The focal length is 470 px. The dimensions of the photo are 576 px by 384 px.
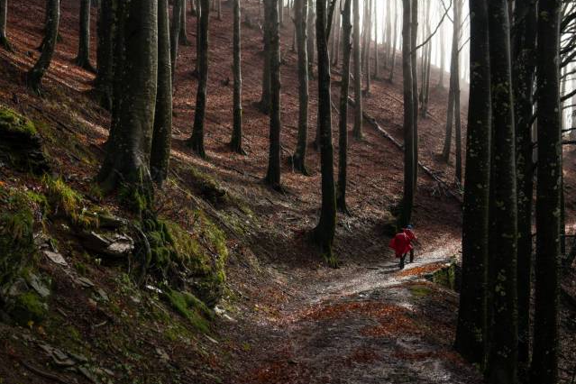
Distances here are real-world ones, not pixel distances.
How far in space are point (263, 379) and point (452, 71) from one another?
23.4 m

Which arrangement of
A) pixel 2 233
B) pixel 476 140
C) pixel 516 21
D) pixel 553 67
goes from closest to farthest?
pixel 2 233 → pixel 553 67 → pixel 476 140 → pixel 516 21

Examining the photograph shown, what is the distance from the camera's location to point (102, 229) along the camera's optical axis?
20.3 feet

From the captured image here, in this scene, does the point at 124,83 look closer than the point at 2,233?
No

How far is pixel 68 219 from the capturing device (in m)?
5.83

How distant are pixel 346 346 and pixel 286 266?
18.7ft

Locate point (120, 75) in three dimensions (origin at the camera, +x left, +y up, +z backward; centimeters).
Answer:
(300, 209, -839)

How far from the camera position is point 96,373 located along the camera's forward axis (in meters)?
4.15

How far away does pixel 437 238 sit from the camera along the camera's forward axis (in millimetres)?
19305

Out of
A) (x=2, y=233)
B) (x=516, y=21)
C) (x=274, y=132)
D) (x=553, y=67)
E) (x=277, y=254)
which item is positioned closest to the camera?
(x=2, y=233)

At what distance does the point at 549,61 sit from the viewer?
5.57m

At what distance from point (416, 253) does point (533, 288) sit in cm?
419

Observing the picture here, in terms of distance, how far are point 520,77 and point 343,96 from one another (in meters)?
9.62

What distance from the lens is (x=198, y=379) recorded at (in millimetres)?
5279

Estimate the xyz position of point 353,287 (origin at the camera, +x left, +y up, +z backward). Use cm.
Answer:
(-165, -238, -1180)

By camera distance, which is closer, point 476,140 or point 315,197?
point 476,140

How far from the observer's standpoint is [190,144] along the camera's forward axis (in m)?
16.6

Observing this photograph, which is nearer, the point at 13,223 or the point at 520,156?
the point at 13,223

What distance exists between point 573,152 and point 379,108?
69.8ft

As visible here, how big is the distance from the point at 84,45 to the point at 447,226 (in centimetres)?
1692

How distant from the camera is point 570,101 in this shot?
5718cm

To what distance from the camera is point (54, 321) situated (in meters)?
4.31

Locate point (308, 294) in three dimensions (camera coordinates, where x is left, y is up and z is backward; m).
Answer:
(-0.49, -2.44, -11.23)
